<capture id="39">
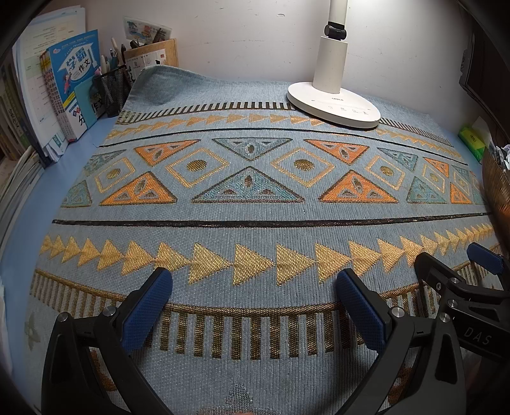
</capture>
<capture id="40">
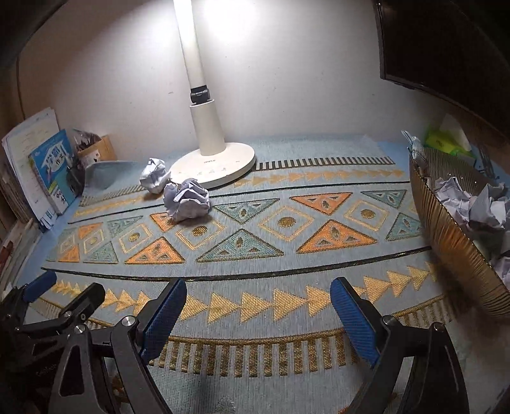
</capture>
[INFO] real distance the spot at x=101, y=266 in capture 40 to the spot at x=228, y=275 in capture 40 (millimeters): 182
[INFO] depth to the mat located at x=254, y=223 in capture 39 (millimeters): 135
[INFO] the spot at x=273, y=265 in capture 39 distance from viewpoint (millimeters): 117
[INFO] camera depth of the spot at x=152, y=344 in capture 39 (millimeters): 85
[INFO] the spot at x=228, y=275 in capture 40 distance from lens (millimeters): 172
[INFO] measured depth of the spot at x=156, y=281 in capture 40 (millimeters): 174
